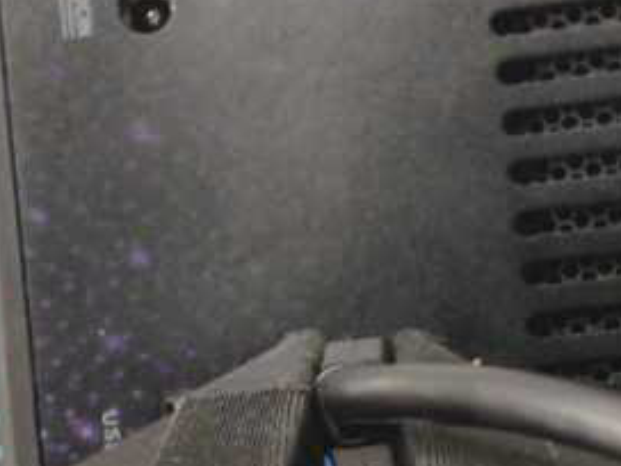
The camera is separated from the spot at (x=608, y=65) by 18.7 cm.
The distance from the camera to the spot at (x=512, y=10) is 18.8 cm.
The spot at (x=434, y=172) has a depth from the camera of 18.6 cm.
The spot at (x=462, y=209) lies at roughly 18.5 cm from the camera.
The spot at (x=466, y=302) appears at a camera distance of 18.4 cm.
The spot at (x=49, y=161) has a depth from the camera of 19.2 cm.
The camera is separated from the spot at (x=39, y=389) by 18.9 cm.
